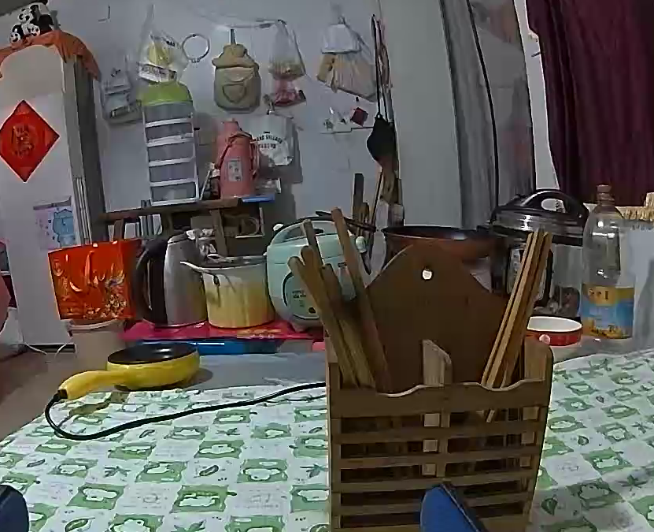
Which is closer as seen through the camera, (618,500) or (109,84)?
(618,500)

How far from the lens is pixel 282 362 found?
827 mm

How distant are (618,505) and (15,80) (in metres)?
2.853

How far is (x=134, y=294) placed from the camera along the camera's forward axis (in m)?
1.057

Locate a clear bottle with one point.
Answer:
(607, 273)

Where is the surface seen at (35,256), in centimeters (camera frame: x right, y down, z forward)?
(-155.1, -10.1, 227.9)

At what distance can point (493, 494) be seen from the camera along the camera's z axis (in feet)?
0.924

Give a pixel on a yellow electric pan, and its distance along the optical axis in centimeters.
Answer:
(146,368), 66.9 centimeters

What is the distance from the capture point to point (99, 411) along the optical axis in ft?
1.860

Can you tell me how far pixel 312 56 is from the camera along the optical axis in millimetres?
2438

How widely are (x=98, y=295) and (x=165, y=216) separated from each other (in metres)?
0.498

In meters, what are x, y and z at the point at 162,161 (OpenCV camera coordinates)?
(-0.749, -0.509, 2.162)

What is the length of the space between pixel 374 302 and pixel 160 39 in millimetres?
2622

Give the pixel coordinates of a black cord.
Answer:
(165, 418)

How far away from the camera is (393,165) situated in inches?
97.07

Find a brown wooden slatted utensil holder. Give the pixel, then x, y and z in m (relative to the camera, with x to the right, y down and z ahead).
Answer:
(437, 439), at (0.071, 0.102, 0.278)

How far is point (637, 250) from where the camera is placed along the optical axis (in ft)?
2.956

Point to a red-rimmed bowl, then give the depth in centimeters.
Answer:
(556, 332), 72.1 centimeters

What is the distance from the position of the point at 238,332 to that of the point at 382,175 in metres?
1.656

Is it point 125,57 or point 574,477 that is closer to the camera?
point 574,477

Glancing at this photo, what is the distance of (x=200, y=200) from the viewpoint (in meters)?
2.208

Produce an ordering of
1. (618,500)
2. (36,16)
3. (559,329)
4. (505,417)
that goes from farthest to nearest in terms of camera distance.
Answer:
(36,16), (559,329), (618,500), (505,417)
